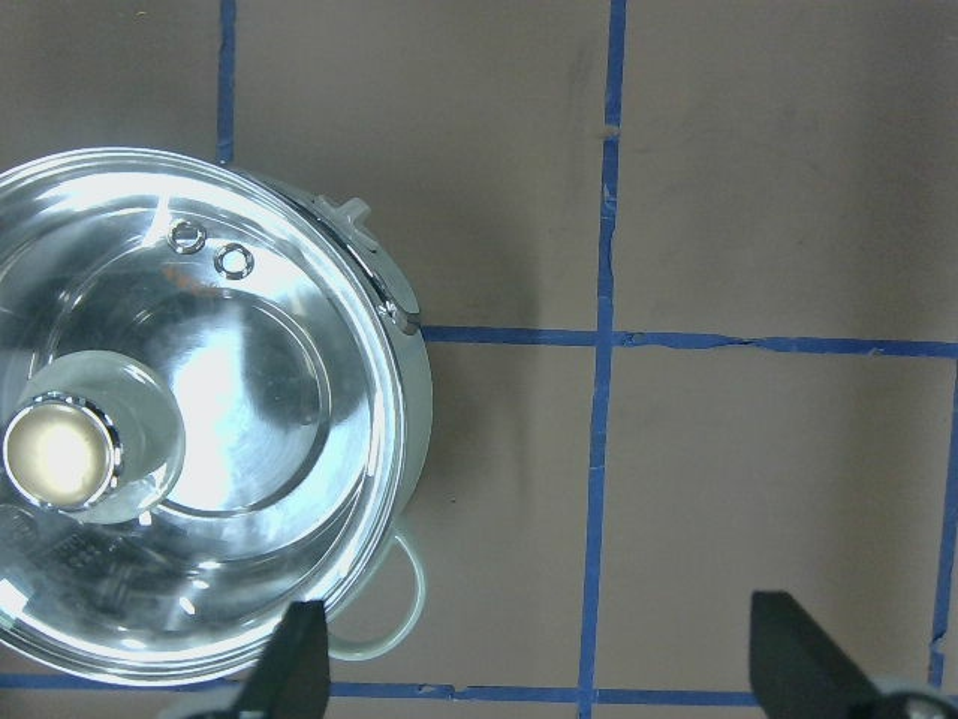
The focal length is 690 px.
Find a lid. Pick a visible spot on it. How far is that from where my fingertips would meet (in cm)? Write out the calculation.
Where the fingertips would meet: pixel (534, 615), depth: about 16.0 cm
Lid: pixel (250, 303), depth: about 39.4 cm
Forward = object depth - fingertip depth = 39.4 - 16.0 = 23.4 cm
Right of the fingertips: about -14.6 cm
Down from the fingertips: about -8.9 cm
Distance = sqrt(forward^2 + right^2 + down^2) = sqrt(23.4^2 + (-14.6)^2 + (-8.9)^2) = 29.0 cm
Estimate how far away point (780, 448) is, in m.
0.449
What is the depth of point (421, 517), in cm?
44.9
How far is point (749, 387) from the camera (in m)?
0.446
